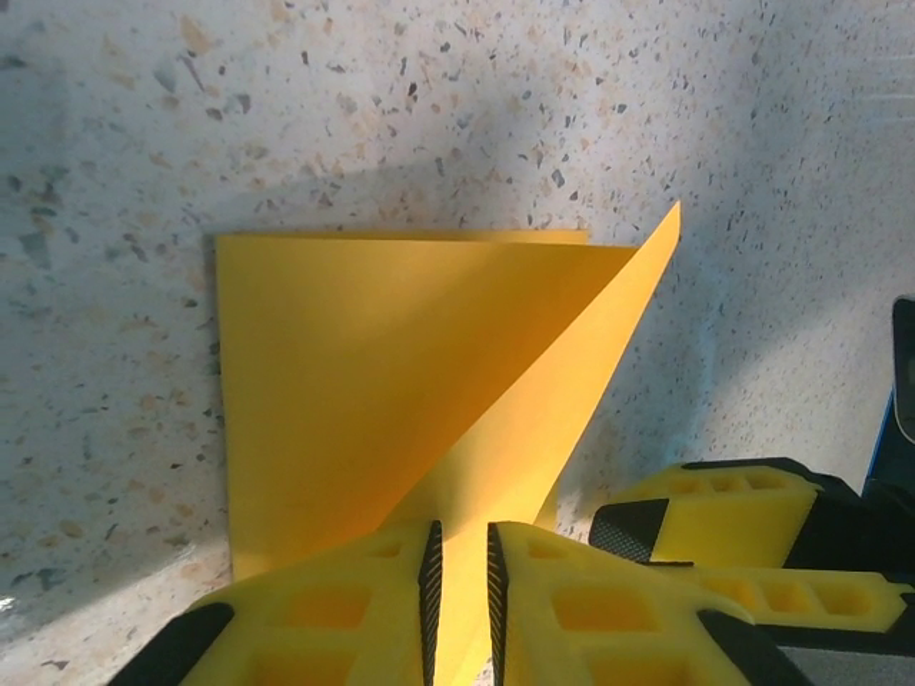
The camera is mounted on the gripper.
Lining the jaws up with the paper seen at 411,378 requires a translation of 1.1 centimeters left and 1.8 centimeters up.
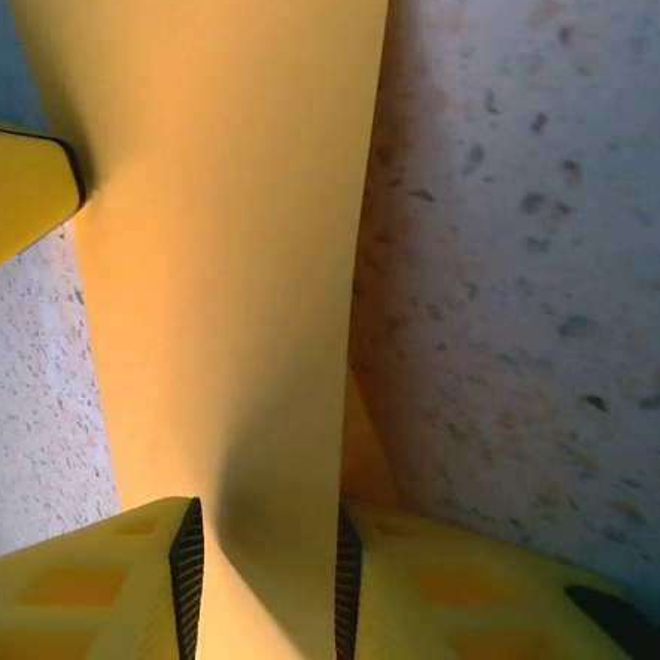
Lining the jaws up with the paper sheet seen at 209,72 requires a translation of 0.9 centimeters left and 6.5 centimeters up.
